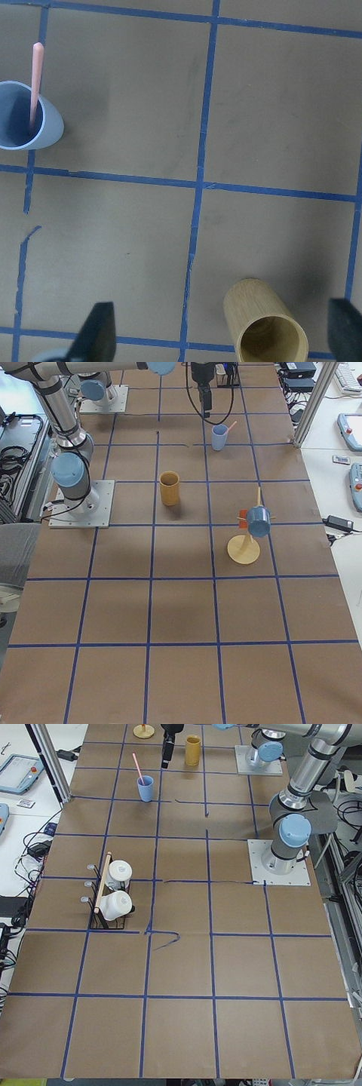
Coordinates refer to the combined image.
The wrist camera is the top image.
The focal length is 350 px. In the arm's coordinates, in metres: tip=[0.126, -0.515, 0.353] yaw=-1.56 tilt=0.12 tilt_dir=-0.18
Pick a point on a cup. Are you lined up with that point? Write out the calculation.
Cup: at (18, 117)
Where the gripper would land: (196, 226)
Gap right in the image ≈ -0.245 m
Gap up in the image ≈ 0.159 m
Image right, in the arm's axes = (cos(yaw), sin(yaw)) = (cos(-1.56), sin(-1.56)) = (0.011, -1.000)
Image up, in the arm's axes = (-sin(yaw), cos(yaw)) = (1.000, 0.011)
Move = gap right × image right + gap up × image up = -0.245 × (0.011, -1.000) + 0.159 × (1.000, 0.011) = (0.156, 0.247) m
Target = tip + move = (0.126, -0.515) + (0.156, 0.247) = (0.282, -0.268) m
Distance to move = √(0.156² + 0.247²) = 0.292 m
Lined up (within 0.02 m)? 0.292 ≥ 0.02, so no
